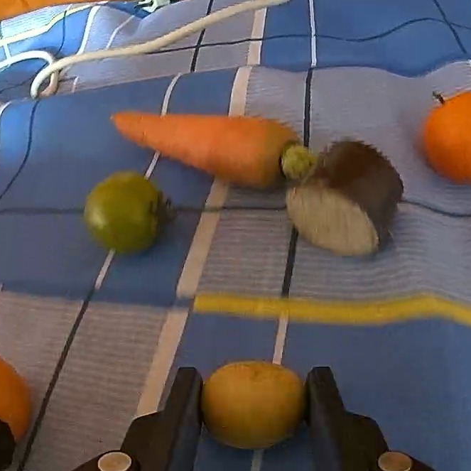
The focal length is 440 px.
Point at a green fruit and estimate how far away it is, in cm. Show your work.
Location: (125, 212)
Edge pixels: (98, 242), (155, 184)
Size in the image = √((155 - 98)² + (242 - 184)²) = 81 px
True size ≈ 3.3 cm
Distance = focal length × true size / size in the image = 440 × 3.3 / 81 = 17.9 cm
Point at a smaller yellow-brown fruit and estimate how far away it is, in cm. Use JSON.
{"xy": [254, 404], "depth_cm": 10.7}
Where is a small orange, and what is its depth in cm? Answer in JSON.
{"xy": [466, 136], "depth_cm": 14.9}
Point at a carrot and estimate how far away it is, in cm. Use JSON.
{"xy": [210, 145], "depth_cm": 18.5}
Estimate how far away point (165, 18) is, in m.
0.313
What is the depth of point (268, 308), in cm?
15.1
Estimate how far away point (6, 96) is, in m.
0.289
